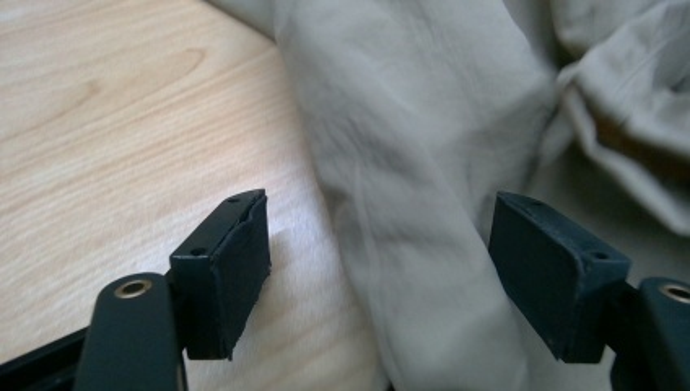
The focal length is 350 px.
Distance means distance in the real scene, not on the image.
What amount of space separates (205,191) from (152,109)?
43 millimetres

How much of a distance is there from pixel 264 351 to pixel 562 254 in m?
0.075

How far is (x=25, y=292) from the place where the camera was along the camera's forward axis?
10.0 centimetres

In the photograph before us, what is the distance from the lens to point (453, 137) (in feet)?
0.366

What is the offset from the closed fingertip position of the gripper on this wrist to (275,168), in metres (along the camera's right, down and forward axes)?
(-0.033, -0.017, 0.007)

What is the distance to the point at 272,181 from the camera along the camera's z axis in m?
0.118

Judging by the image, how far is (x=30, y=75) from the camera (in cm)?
13.8

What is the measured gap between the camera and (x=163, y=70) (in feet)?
0.462

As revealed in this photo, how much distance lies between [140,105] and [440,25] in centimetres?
11.5

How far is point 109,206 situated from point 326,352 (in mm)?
83

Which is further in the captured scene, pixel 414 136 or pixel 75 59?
pixel 75 59

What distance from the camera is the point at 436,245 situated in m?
0.089

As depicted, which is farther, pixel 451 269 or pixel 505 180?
pixel 505 180

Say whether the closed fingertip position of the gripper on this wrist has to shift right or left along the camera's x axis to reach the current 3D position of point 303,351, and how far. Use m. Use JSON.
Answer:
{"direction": "left", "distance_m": 0.021}

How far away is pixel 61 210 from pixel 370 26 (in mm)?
119

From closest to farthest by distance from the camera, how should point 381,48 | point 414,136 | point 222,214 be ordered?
point 222,214 → point 414,136 → point 381,48

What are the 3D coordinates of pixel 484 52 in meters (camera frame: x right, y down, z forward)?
(0.049, -0.050, 0.123)

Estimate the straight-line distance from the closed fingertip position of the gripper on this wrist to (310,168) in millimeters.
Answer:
27

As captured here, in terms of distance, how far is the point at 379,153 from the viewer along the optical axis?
0.098 metres

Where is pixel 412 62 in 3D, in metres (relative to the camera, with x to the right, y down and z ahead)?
(0.024, -0.047, 0.125)

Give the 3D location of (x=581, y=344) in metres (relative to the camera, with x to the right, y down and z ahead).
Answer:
(0.046, 0.029, 0.068)

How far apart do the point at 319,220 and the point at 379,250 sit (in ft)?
0.086

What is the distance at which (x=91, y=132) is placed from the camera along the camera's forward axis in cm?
12.6

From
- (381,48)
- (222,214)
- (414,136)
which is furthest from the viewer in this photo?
(381,48)

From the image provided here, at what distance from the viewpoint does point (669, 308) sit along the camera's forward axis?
5.6 centimetres

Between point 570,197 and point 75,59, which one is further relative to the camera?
point 75,59

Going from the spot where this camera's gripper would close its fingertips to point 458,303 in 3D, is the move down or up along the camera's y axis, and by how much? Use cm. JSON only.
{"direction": "down", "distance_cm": 1.8}
